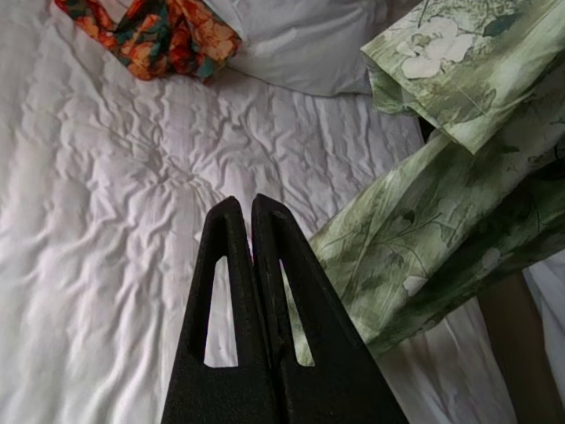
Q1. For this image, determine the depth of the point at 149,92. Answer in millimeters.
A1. 998 mm.

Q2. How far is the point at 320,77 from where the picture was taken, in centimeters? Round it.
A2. 122 cm.

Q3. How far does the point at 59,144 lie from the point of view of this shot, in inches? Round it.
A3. 32 in.

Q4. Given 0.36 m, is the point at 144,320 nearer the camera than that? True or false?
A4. False.

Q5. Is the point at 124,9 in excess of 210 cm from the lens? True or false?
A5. False.

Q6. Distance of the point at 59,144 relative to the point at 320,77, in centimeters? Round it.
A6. 65 cm.

